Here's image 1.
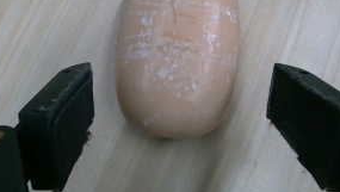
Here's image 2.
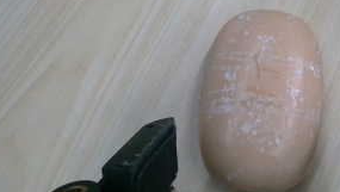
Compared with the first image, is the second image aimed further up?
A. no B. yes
B. yes
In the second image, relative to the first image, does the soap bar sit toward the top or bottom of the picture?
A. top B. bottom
B. bottom
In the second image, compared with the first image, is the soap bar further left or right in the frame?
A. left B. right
B. right
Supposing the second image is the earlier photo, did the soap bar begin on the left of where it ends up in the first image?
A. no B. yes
A. no
